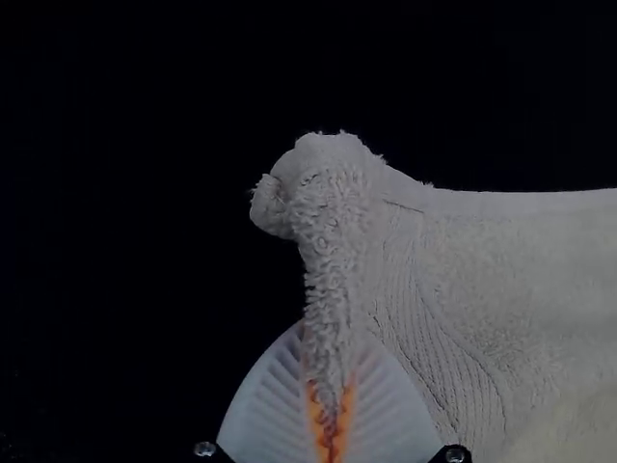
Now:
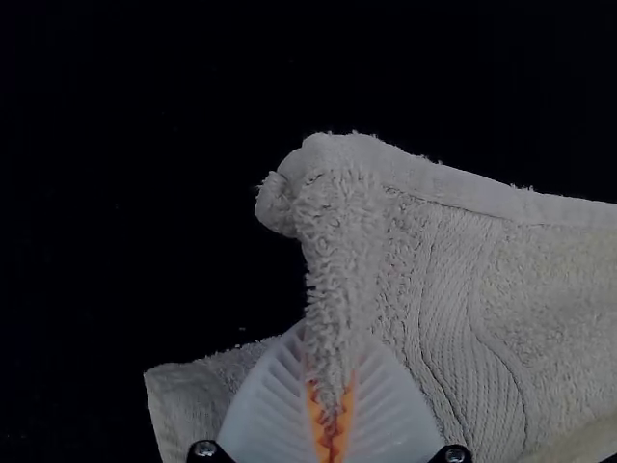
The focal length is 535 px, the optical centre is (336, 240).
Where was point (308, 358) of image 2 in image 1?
moved
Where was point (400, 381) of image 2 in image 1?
moved
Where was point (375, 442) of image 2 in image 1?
moved
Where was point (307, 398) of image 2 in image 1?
moved
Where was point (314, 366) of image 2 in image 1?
moved
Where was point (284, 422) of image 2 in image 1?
moved
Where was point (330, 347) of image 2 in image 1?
moved
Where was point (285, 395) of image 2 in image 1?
moved
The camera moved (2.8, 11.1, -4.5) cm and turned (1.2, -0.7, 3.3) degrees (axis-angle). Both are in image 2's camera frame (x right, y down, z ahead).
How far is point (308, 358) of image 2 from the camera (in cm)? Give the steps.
In image 1: it moved, so can't triangulate
Depth ~ 11.1 cm
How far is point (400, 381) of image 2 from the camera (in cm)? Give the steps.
In image 1: it moved, so can't triangulate
Depth ~ 10.7 cm
